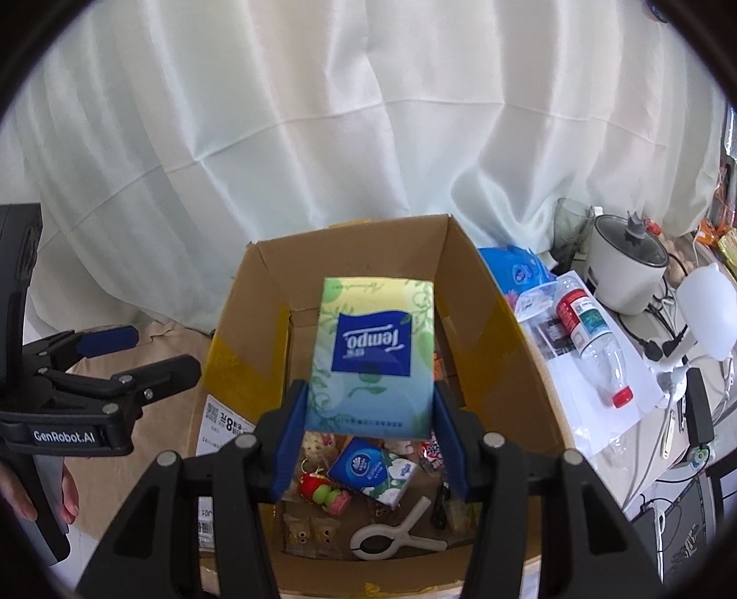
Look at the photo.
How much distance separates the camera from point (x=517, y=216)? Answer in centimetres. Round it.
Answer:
38
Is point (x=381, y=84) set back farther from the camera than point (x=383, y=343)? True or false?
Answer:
True.
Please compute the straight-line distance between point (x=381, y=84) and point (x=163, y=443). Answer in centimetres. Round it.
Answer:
55
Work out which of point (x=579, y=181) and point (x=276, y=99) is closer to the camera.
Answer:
point (x=276, y=99)
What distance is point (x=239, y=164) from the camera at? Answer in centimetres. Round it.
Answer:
26
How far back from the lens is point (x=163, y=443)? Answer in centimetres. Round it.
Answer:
30
